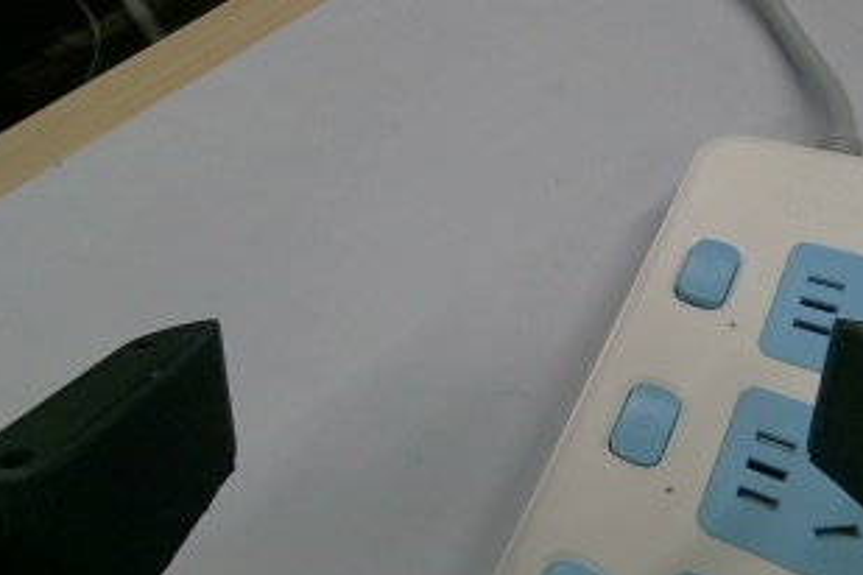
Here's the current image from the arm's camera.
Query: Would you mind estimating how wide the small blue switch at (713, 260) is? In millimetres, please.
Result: 12
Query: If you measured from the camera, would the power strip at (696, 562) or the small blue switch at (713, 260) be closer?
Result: power strip
